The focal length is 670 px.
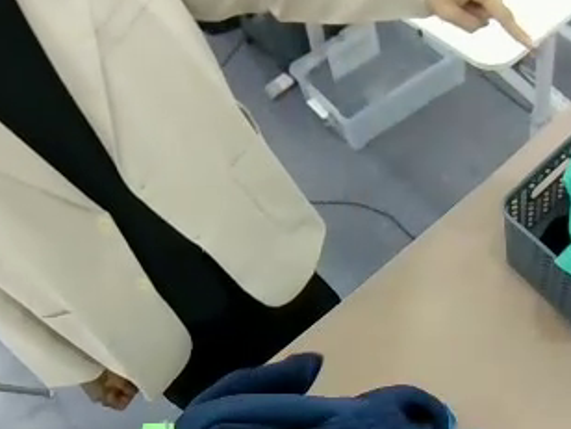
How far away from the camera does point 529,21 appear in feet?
3.780

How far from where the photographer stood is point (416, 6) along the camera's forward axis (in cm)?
83.7

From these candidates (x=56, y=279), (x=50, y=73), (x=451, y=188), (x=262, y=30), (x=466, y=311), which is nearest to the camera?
(x=50, y=73)

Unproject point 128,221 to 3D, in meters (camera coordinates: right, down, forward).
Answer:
(-0.177, 0.007, 0.750)

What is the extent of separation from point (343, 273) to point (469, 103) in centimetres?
76.4

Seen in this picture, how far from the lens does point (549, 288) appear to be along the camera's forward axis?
82.9cm

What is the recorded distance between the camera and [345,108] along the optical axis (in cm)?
223.0

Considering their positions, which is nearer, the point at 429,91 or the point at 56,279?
the point at 56,279

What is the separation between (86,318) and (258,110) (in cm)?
177.1

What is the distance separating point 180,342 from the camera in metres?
0.890

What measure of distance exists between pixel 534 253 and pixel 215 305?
0.431 m

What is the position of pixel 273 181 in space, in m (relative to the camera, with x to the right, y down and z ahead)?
(-0.016, -0.045, 0.910)

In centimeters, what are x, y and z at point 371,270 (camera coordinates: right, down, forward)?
(25.5, 16.1, 196.9)

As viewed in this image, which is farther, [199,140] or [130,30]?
[199,140]

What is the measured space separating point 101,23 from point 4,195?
200 mm

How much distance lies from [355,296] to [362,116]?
4.145 feet

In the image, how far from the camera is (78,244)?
707 millimetres

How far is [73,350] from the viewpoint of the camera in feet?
2.608

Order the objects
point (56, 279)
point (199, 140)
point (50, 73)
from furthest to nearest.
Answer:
point (199, 140), point (56, 279), point (50, 73)

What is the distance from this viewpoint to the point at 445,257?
933 mm

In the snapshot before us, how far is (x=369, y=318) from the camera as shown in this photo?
2.988 ft

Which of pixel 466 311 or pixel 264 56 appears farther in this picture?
pixel 264 56

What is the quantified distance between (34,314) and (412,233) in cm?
144.1
